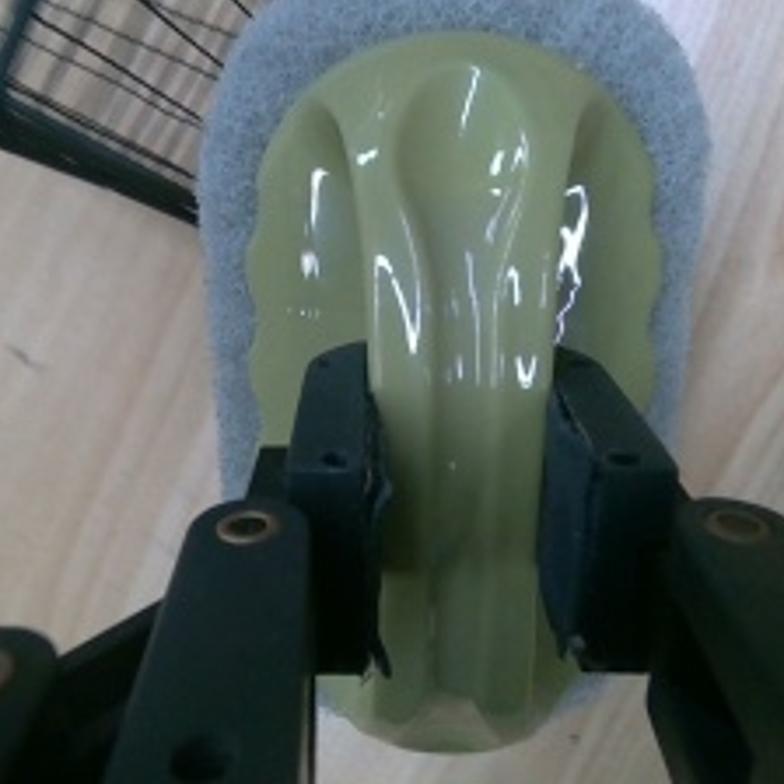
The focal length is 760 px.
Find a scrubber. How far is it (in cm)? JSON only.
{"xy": [456, 148], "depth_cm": 8.8}
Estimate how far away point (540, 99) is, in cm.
8.7
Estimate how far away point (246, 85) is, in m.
0.104
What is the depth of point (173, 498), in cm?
20.9
